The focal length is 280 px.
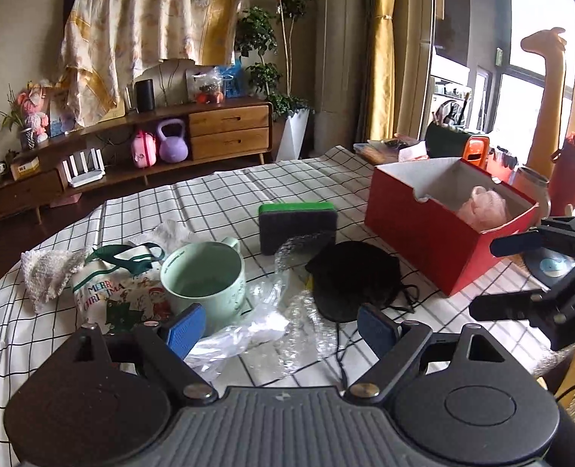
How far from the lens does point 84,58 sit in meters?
1.09

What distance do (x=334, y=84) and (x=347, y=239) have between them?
1.66 m

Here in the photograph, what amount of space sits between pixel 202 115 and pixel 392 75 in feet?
4.05

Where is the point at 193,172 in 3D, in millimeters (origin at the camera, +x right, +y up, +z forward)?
(-613, 401, 1769)

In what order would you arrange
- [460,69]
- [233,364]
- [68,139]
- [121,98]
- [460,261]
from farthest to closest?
[460,69] → [121,98] → [68,139] → [460,261] → [233,364]

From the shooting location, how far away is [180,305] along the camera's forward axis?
9.74 inches

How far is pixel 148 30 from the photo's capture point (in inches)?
48.61

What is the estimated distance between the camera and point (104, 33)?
1.10 m

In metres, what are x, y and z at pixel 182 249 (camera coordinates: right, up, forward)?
(-0.117, -0.017, 0.301)

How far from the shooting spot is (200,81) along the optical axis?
1.50 metres

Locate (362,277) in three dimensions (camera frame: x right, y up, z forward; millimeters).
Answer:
(93, -55, 341)

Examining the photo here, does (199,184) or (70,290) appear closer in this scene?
(70,290)

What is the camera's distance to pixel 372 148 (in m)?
0.73

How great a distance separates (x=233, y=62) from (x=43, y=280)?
168.5 centimetres

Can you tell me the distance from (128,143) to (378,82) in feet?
5.58

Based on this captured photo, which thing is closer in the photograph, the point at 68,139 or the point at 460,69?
the point at 68,139

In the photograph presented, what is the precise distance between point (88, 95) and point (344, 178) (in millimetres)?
1658

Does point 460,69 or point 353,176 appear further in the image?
point 460,69

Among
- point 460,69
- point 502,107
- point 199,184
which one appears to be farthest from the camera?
point 502,107

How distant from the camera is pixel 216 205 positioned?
530 millimetres

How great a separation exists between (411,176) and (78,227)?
0.65m

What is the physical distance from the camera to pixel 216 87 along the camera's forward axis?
1541 mm

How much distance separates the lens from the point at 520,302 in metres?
0.13
